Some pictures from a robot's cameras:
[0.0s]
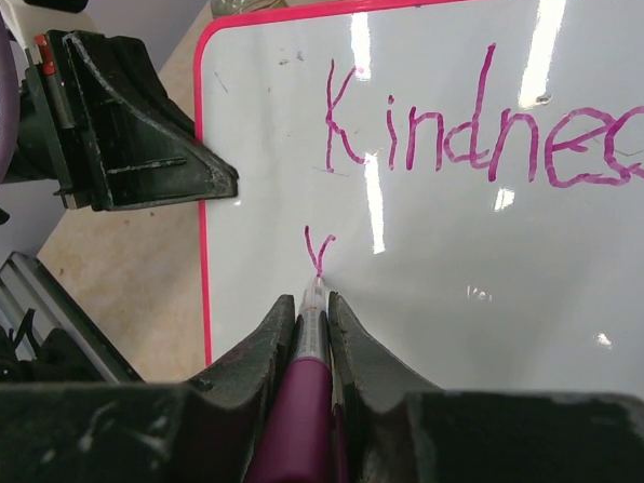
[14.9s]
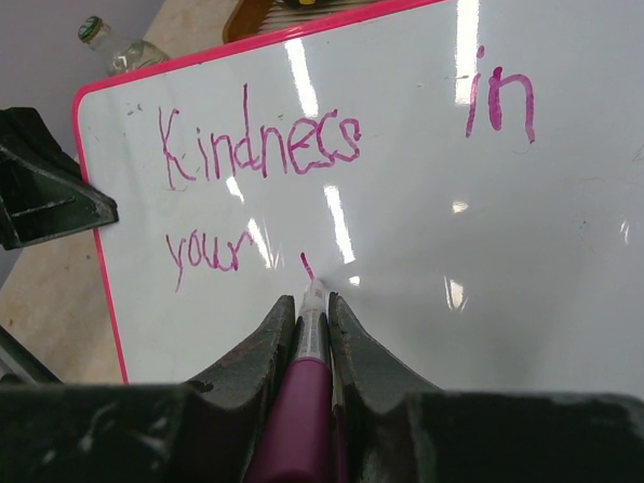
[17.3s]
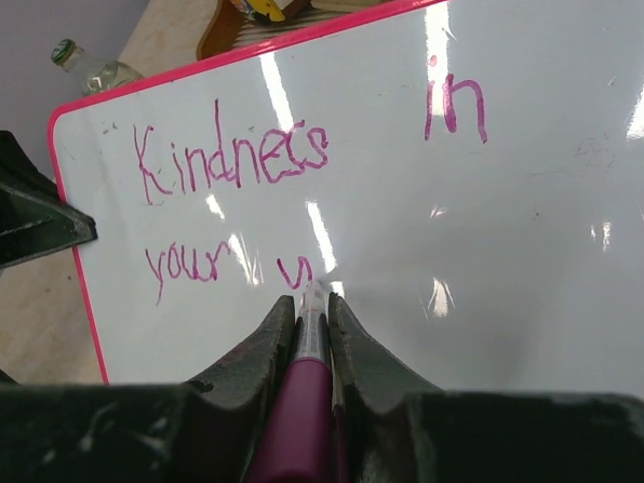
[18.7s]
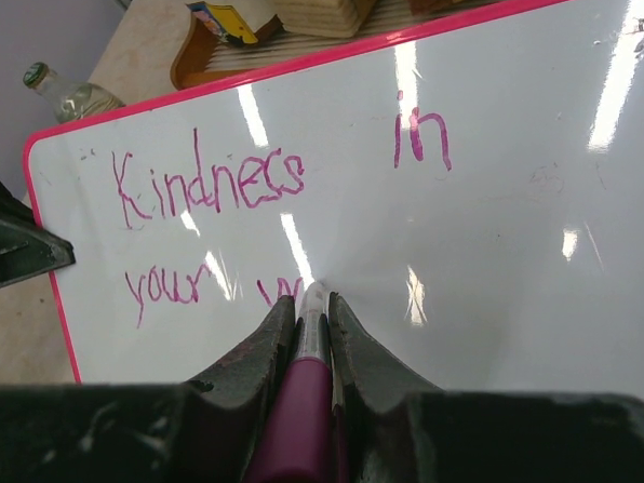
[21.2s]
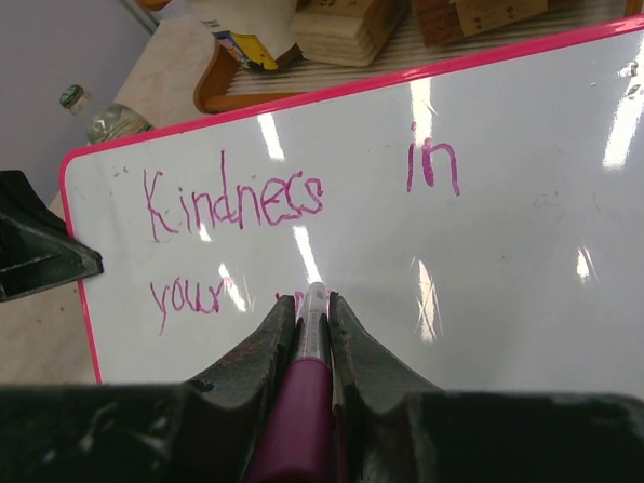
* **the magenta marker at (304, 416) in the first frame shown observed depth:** 7.4 cm
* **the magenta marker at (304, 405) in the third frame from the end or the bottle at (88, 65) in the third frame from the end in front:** the magenta marker
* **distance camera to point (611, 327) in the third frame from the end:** 15.5 cm
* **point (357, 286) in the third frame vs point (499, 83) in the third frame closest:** point (499, 83) in the third frame
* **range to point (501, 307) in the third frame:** 17.4 cm
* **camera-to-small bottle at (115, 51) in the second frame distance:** 41.9 cm
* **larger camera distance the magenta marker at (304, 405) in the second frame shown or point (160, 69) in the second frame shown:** point (160, 69) in the second frame shown
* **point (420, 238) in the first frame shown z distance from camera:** 18.3 cm
